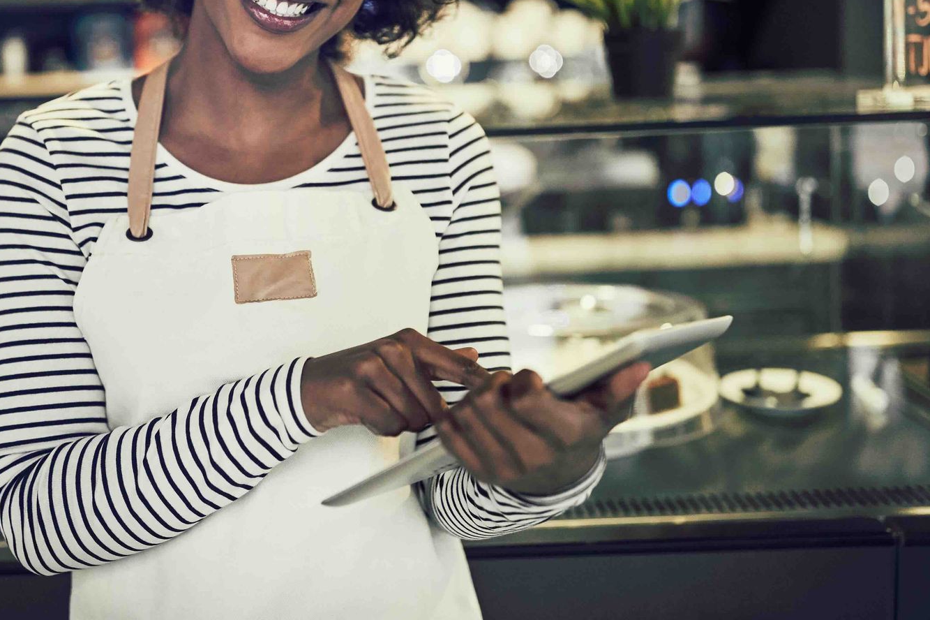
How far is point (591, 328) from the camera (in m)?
1.413
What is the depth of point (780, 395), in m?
1.477
